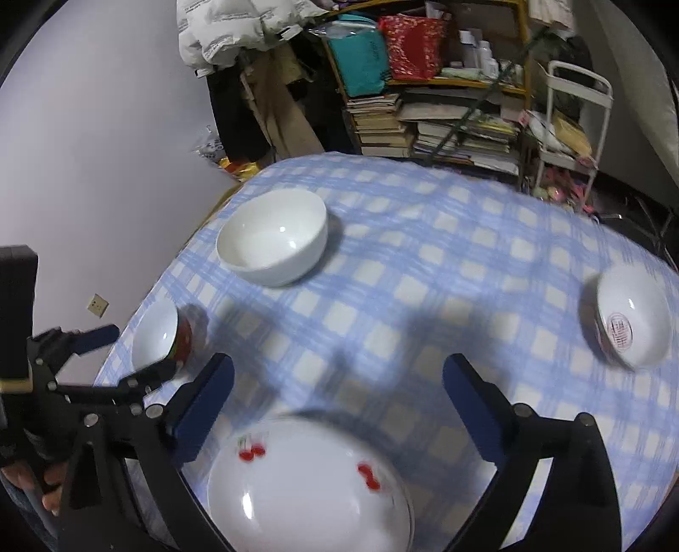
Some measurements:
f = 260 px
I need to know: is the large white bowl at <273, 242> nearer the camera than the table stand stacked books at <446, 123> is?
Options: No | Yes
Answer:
Yes
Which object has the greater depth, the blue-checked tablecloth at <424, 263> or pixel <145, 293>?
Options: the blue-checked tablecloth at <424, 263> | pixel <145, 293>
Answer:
pixel <145, 293>
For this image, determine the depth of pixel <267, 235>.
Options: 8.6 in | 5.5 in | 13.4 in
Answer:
13.4 in
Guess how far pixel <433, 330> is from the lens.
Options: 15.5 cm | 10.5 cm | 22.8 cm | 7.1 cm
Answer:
22.8 cm
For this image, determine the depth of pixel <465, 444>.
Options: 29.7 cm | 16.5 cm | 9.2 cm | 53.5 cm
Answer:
16.5 cm
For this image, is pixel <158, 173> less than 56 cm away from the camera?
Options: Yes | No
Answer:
No
